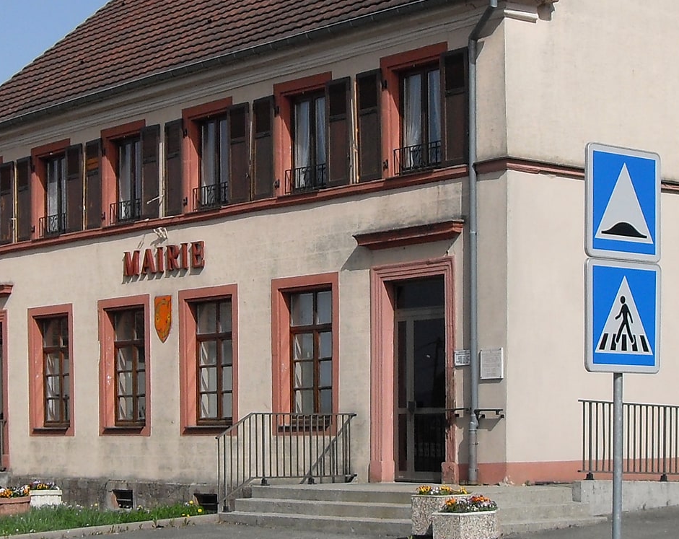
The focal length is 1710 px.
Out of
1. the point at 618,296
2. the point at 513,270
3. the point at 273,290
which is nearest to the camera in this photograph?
the point at 618,296

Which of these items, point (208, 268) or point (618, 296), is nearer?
point (618, 296)

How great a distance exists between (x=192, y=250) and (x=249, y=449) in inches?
134

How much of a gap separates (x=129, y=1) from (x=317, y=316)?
11.8m

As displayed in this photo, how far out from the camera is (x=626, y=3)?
74.4ft

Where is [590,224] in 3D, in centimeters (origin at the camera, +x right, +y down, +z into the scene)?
(151, -27, 1030)

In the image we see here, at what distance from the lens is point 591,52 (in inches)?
875

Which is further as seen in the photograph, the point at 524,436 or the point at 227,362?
the point at 227,362

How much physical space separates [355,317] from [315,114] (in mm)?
3200

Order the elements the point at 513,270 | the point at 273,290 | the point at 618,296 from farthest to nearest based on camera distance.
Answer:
the point at 273,290 > the point at 513,270 > the point at 618,296

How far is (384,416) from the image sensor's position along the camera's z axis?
22877 mm

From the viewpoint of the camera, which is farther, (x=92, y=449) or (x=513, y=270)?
(x=92, y=449)

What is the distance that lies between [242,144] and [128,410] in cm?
535

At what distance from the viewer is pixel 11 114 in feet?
103

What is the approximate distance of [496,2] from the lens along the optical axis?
69.1ft

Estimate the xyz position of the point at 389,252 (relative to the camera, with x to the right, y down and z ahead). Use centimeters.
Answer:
(67, -22, 2289)

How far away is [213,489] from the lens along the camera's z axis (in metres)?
26.0

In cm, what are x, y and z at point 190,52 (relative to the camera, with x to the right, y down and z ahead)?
(-237, -347, 2721)

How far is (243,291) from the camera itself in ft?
83.9

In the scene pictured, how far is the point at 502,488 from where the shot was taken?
65.3 ft

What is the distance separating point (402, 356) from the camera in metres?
23.0

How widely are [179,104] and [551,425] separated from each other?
8.94 metres

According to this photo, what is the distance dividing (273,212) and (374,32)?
3.37 meters
